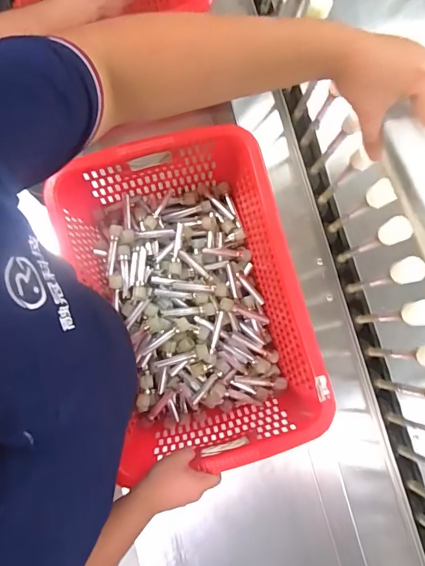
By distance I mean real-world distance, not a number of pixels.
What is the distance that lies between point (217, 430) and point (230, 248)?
0.323 metres

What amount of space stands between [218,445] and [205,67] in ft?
1.743

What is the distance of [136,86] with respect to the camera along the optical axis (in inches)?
15.93

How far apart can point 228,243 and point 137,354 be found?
261 millimetres

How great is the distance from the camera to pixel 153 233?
2.520 ft

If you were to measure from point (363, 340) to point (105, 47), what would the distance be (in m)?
0.554

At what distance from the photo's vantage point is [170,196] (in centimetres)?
81.1

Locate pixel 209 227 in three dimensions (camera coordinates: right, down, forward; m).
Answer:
(-0.005, -0.105, 0.806)

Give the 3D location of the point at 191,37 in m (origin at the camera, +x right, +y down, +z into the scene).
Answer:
(-0.020, -0.224, 0.385)

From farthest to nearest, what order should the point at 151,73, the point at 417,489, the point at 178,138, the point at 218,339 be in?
1. the point at 218,339
2. the point at 178,138
3. the point at 417,489
4. the point at 151,73

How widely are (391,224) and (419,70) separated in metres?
0.174

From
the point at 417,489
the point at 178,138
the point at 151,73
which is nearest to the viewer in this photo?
the point at 151,73

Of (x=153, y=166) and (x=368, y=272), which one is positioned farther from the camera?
(x=153, y=166)

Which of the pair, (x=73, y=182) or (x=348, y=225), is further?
(x=73, y=182)

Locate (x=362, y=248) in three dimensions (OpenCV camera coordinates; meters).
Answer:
(0.207, -0.048, 0.595)

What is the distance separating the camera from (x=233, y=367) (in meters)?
0.775

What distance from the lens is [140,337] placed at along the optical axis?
29.23 inches

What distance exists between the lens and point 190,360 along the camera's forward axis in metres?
0.767

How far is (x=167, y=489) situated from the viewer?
59.4cm

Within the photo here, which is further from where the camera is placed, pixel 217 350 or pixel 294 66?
pixel 217 350

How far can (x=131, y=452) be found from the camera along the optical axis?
0.663 m

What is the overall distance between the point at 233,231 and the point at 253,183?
10.7 centimetres

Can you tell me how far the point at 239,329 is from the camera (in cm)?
78.5
